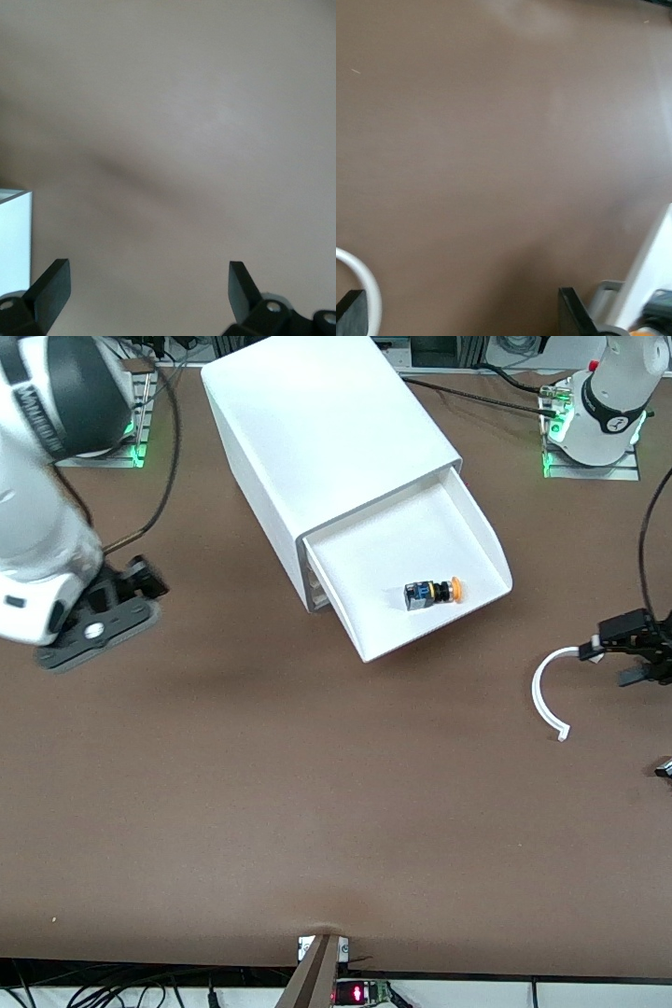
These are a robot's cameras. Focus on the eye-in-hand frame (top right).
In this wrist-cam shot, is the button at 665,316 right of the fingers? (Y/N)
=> Y
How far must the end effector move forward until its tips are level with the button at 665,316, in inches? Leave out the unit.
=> 8.8
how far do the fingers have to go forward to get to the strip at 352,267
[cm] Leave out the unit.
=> 19.3
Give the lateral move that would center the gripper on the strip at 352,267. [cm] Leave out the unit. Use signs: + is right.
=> -13.9
